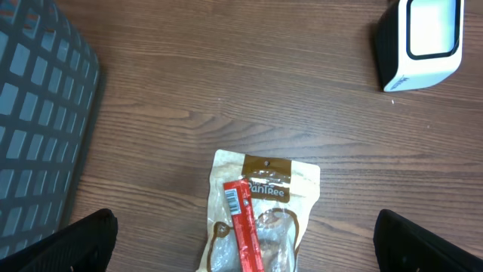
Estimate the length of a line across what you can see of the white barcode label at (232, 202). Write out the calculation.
Actual span ≈ 3.3 cm
Edge pixels: (230, 189), (235, 214)
Span in the image = √((235 − 230)² + (214 − 189)²) = 25 px
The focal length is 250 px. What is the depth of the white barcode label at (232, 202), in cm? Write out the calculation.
Distance = focal length × actual span / span in the image = 250 × 3.3 / 25 = 33.0 cm
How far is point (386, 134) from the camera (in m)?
0.375
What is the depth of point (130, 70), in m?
0.390
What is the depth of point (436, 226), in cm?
35.2
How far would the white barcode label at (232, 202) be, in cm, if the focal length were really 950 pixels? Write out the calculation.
Distance = focal length × actual span / span in the image = 950 × 3.3 / 25 = 125.4 cm
